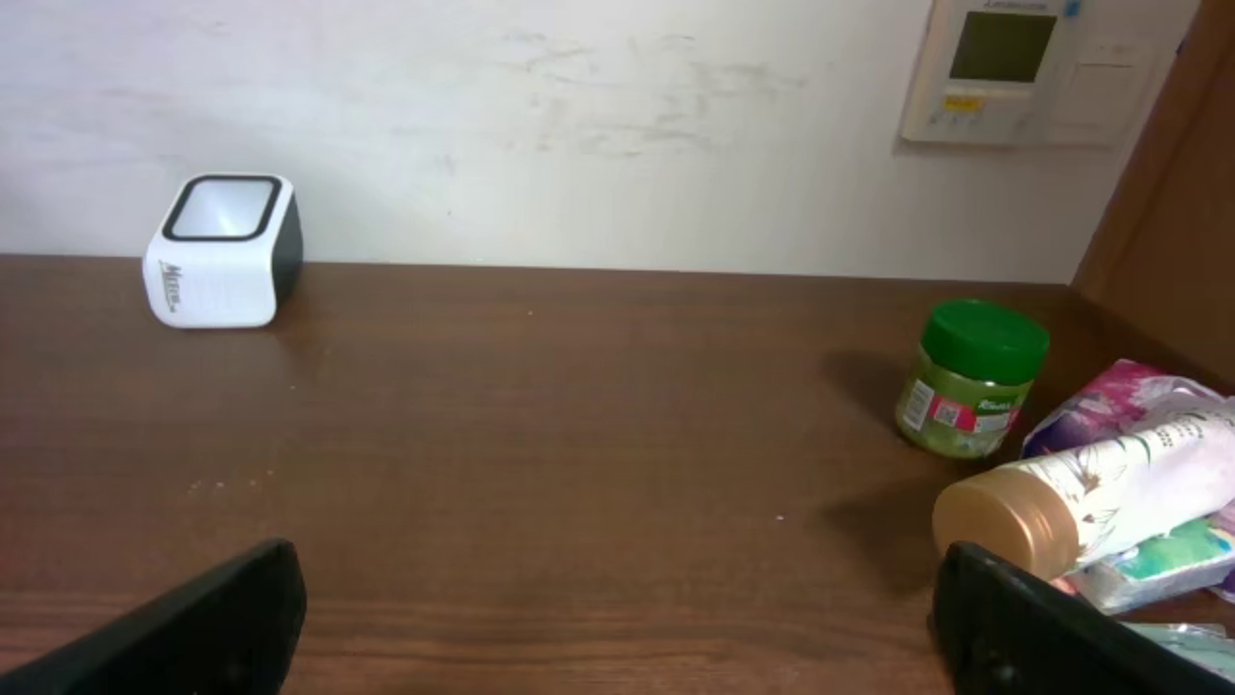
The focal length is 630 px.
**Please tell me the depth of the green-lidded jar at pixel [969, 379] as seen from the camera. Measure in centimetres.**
36.0

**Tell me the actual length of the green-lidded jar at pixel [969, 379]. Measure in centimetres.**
9.9

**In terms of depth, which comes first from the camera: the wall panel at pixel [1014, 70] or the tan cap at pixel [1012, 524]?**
tan cap

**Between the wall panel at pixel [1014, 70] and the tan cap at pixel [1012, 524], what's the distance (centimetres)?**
49.2

